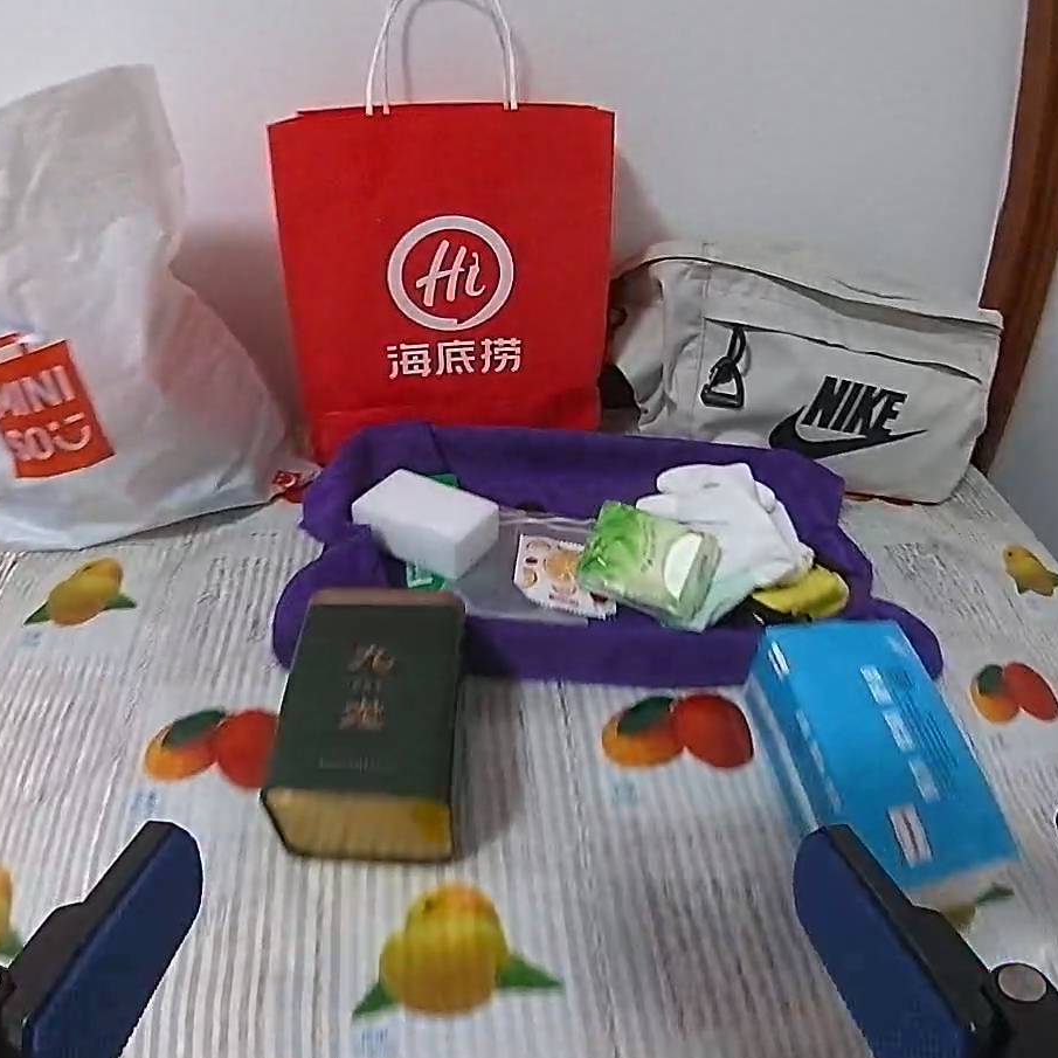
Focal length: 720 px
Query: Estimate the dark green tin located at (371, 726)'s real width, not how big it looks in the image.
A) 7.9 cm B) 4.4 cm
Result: A)
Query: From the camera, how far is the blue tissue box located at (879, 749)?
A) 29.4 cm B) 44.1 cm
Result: A)
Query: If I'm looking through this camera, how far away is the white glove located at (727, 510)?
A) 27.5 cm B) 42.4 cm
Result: B)
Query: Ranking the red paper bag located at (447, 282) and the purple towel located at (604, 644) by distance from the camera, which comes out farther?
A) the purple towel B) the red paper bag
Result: B)
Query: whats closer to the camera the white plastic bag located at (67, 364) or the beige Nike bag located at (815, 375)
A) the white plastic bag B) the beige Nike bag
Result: A)
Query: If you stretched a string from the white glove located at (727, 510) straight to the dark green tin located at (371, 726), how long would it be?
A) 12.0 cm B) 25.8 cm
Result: B)
